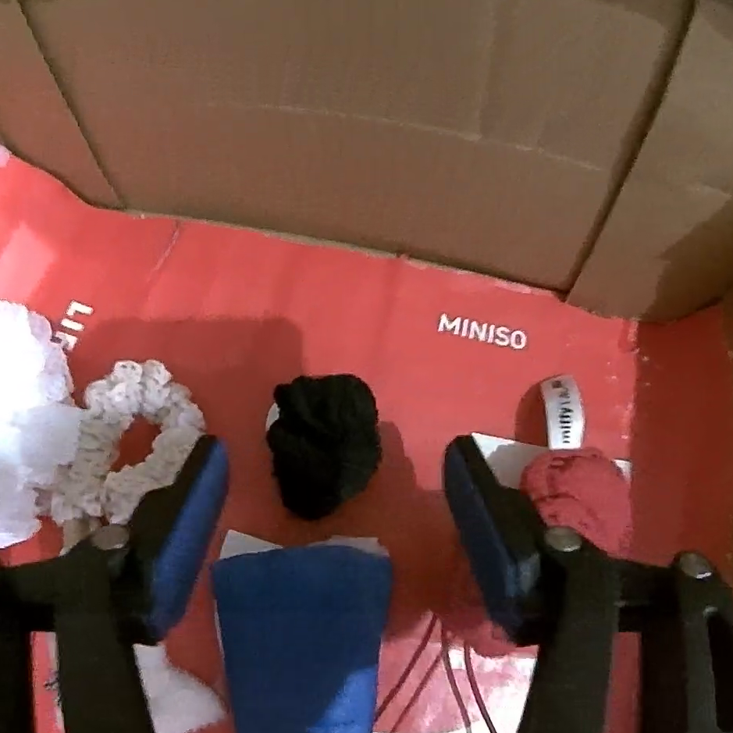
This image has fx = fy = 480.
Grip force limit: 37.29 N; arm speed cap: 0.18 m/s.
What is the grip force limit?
37.29 N
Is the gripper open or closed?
The gripper is open, with nothing held between its fingers.
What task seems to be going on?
The gripper seems to be about to pick up the black bunched fabric item.
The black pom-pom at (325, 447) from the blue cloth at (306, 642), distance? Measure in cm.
Close to 6.1 centimetres.
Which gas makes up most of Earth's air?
Nitrogen
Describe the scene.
A dark two-fingered gripper with blue inner pads reaches over a red surface with white lettering, with brown cardboard along the far side. Between and around the fingers are a black bunched fabric item, a cream ring-shaped scrunchie, a fluffy white item and a red bundle with a white tag. A blue piece that looks like cloth lies at the bottom centre.
